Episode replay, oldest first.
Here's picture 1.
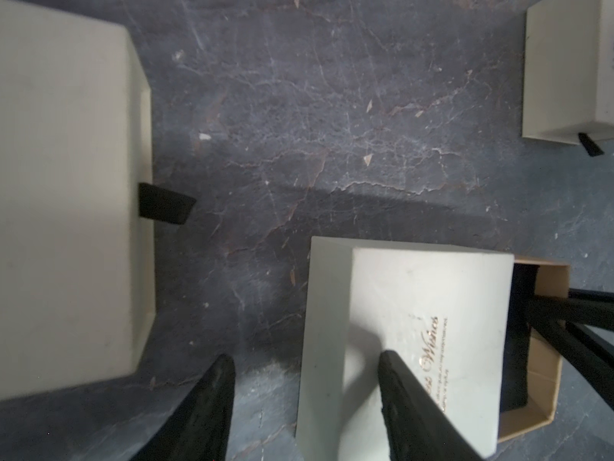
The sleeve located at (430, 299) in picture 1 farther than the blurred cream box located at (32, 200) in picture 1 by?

5 centimetres.

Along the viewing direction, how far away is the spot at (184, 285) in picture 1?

10 centimetres.

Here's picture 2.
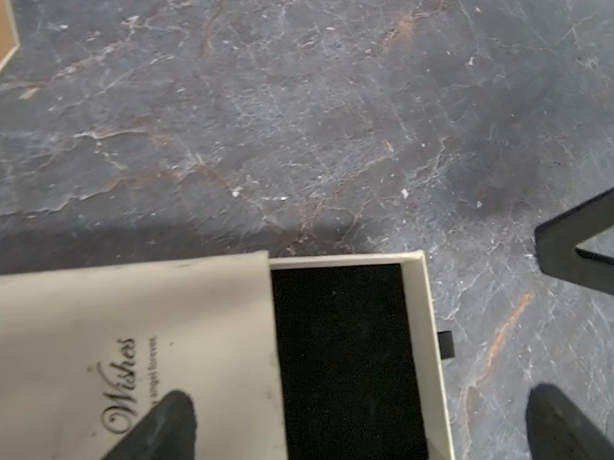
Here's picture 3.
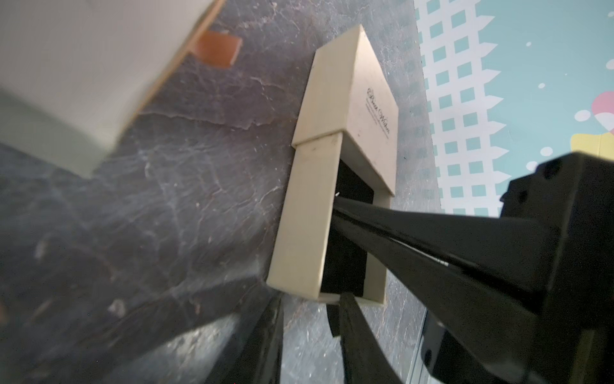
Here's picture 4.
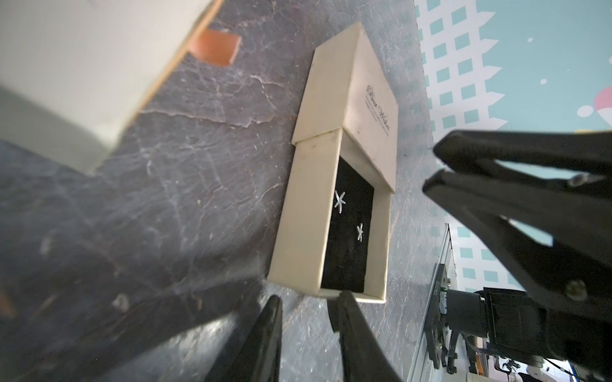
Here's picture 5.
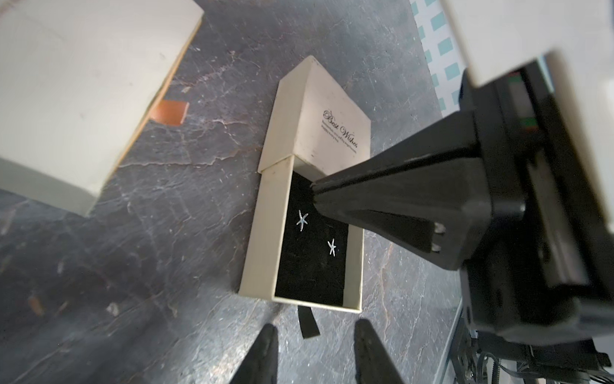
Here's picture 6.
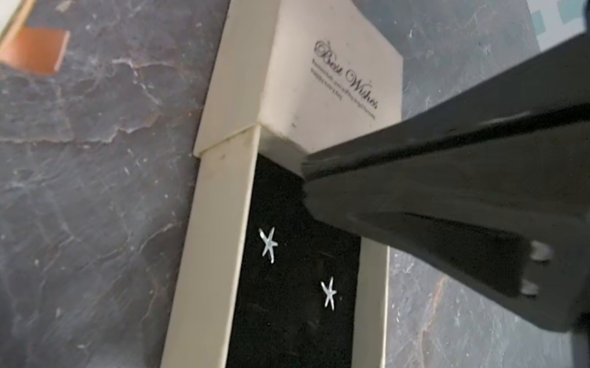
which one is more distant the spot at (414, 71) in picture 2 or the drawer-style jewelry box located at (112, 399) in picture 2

The spot at (414, 71) in picture 2.

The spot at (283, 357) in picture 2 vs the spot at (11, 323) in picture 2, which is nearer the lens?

The spot at (11, 323) in picture 2.

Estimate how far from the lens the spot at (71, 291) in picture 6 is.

12 centimetres.

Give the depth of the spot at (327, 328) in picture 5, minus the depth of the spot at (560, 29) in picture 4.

-28 centimetres.

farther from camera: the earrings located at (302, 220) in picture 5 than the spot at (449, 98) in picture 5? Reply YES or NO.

NO.

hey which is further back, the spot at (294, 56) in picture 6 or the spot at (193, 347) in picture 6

The spot at (294, 56) in picture 6.

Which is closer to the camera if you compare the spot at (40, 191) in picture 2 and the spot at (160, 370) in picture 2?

The spot at (160, 370) in picture 2.

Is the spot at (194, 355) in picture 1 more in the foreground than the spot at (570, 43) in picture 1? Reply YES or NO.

YES.

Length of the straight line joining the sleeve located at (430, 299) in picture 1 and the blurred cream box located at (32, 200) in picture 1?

12 centimetres.

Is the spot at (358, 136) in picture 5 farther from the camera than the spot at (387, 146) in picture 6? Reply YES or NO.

YES.

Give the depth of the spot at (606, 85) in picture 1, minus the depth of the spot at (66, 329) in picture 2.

3 centimetres.

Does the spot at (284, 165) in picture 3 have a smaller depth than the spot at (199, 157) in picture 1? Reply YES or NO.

NO.

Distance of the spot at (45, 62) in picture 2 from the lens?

16 centimetres.

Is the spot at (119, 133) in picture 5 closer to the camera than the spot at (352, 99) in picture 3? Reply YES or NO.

YES.

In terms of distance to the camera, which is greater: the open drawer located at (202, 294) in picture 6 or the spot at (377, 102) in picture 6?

The spot at (377, 102) in picture 6.

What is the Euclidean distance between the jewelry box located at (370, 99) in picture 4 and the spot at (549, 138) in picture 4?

9 centimetres.

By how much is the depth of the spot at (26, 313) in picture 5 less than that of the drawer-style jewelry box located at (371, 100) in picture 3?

5 centimetres.

